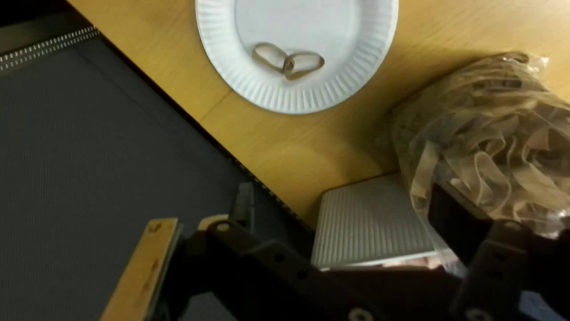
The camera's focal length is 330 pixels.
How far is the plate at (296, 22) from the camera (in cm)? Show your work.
Actual span ~ 21.2 cm
Edge pixels: (208, 57), (384, 57)
Span in the image = 384 - 208 = 176 px
Distance = focal length * actual span / span in the image = 330 * 21.2 / 176 = 39.8 cm
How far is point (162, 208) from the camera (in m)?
0.418
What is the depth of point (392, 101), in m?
0.409
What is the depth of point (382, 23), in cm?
35.5
